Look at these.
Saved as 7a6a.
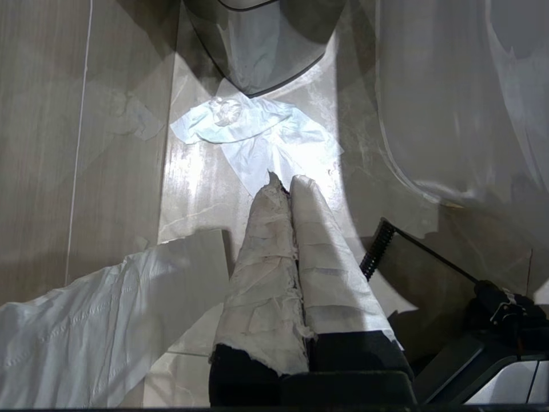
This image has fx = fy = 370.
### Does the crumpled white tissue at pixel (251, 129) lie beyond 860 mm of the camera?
No

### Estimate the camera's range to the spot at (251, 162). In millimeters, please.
586

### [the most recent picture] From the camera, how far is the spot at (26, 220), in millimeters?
268

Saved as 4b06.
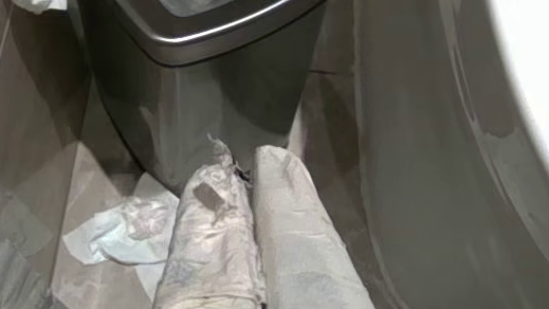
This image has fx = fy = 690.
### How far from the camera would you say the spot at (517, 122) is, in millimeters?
356

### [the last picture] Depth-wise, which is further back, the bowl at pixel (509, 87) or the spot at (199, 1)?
spot at (199, 1)

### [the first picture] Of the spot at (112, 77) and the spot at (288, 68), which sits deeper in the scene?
spot at (288, 68)

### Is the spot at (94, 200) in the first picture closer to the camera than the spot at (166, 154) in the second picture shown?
Yes

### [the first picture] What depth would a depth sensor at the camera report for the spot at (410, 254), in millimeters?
602

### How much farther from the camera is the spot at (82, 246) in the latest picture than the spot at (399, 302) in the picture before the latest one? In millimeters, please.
114

